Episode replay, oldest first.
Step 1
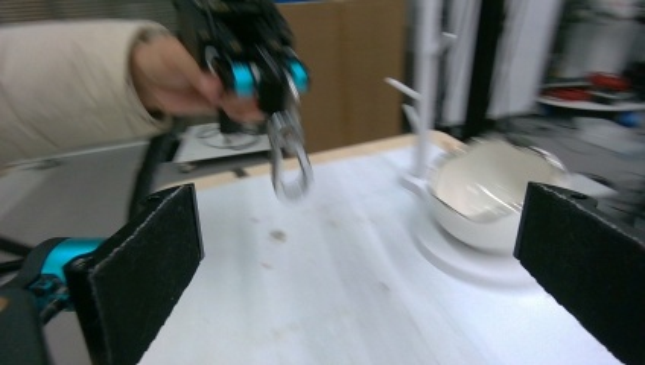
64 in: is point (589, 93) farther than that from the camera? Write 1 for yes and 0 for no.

1

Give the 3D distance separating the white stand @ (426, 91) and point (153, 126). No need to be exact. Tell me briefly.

Best guess: 13 in.

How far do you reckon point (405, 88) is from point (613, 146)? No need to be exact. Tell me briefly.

About 83 in apart.

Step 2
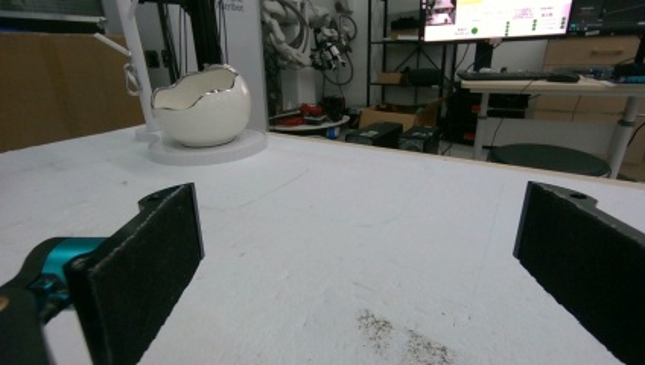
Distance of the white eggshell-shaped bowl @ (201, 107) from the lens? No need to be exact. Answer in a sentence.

It's 16 in away.

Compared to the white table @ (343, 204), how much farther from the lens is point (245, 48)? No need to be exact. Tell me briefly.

Around 76 in, I think.

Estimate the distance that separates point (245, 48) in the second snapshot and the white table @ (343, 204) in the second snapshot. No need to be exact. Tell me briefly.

Looks like 87 in.

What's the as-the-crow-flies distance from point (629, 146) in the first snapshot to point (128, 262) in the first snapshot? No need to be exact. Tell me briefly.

Around 99 in.

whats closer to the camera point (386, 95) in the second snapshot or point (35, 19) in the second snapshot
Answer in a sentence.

I'd say point (35, 19) in the second snapshot.

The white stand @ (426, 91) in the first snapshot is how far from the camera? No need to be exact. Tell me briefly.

About 17 in.

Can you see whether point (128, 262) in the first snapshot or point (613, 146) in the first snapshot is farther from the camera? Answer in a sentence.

That would be point (613, 146) in the first snapshot.

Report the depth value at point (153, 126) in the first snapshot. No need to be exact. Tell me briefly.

Somewhere near 12 in.

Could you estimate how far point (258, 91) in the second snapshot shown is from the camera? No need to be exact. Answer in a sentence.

Its depth is about 94 in.

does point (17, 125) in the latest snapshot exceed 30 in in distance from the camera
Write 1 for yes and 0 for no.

1

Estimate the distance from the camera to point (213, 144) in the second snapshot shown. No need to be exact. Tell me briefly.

Somewhere near 18 in.

